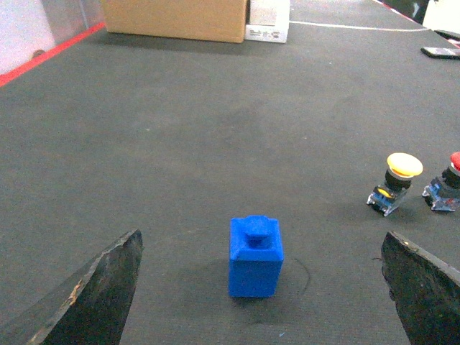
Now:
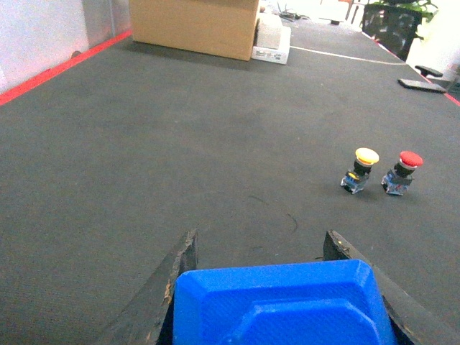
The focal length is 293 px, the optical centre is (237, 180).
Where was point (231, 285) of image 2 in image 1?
out of view
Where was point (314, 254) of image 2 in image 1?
[338, 326]
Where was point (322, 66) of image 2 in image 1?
[328, 41]
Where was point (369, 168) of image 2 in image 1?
[408, 182]
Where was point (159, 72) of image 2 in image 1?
[133, 67]
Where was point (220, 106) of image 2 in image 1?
[205, 103]
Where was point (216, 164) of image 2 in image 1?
[197, 186]
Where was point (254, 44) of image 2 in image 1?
[247, 22]
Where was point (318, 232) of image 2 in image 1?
[342, 286]
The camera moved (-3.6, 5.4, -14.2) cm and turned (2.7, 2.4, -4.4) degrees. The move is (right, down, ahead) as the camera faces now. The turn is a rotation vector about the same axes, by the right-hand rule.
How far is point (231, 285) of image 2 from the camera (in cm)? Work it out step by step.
Match in image 1: out of view, so can't triangulate
Depth by eye ≈ 6.1 cm
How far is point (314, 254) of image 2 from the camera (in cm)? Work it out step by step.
Match in image 1: (338, 326)
Lens distortion: small
With the camera's turn undone = (338, 326) rotated by (-2.7, -2.4, 4.4) degrees = (315, 349)
Disparity in y = 349 - 254 = 95 px
Pixels from centre = 349 - 180 = 169 px
Depth = (focal length * move down - pixels from centre * move ahead) / disparity = (293 * 5.4 - 169 * (-14.2)) / 95 = (1582.2 - (-2399.8)) / 95 = 3982 / 95 = 41.9 cm
